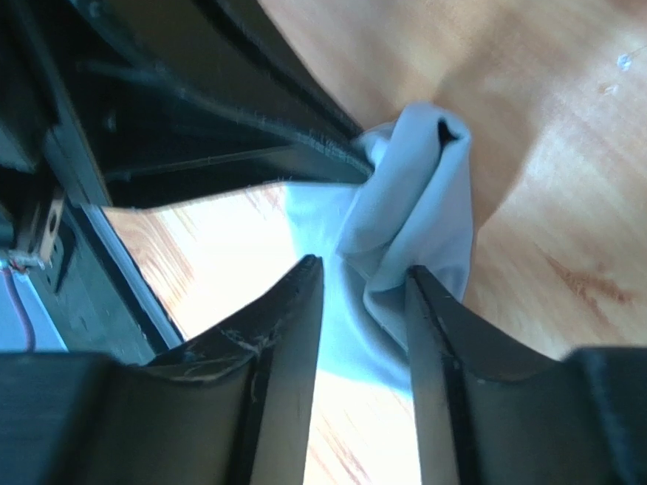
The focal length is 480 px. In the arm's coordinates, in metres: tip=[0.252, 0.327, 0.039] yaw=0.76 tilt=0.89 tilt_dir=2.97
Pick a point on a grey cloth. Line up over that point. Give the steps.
Grey cloth: at (408, 208)
Going straight down, the gripper lands at: (361, 272)
Error right in the picture ≈ 0.014 m
Error up in the picture ≈ 0.021 m
Picture right, in the arm's axes = (cos(yaw), sin(yaw)) = (cos(0.76), sin(0.76)) = (0.725, 0.689)
Picture up, in the arm's axes = (-sin(yaw), cos(yaw)) = (-0.689, 0.725)
Move = error right * picture right + error up * picture up = 0.014 * (0.725, 0.689) + 0.021 * (-0.689, 0.725) = (-0.004, 0.025) m
New position = tip + move = (0.252, 0.327) + (-0.004, 0.025) = (0.248, 0.352) m
Distance to move = sqrt((-0.004)^2 + 0.025^2) = 0.025 m
Lined up before moving (within 0.02 m)? 0.025 >= 0.02, so no
